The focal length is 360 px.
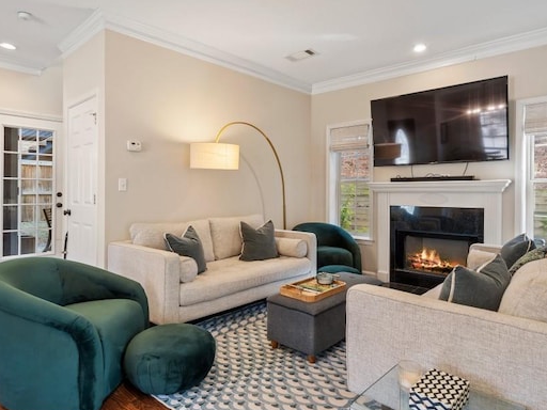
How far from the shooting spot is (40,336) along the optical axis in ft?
5.96

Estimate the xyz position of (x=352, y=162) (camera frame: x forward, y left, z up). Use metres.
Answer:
(5.11, -1.12, 0.60)

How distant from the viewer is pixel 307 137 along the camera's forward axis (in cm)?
547

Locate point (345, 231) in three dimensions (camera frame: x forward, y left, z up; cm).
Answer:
(496, -99, -36)

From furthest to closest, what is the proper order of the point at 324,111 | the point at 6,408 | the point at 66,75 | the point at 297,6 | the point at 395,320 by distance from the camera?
the point at 324,111 > the point at 66,75 > the point at 297,6 > the point at 6,408 > the point at 395,320

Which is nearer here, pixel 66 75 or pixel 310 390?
pixel 310 390

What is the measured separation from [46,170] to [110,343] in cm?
383

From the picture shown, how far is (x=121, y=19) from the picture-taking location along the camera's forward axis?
3265 mm

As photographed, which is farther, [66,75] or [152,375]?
[66,75]

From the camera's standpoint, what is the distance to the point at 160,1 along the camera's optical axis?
300cm

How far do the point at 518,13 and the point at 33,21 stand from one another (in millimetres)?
4458

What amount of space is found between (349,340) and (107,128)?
2784 millimetres

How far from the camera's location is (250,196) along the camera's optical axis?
4.67m

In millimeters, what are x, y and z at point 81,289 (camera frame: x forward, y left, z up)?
(2422, 1290, -571)

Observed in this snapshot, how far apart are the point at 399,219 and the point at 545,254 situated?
8.35ft

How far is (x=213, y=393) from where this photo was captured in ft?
6.89

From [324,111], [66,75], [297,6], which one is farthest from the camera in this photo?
[324,111]

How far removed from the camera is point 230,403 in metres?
2.01

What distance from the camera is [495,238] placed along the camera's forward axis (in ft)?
12.4

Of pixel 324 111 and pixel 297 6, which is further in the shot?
pixel 324 111

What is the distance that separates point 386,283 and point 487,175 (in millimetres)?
1725

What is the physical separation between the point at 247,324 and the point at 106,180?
182cm

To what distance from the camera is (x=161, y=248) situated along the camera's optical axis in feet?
11.0
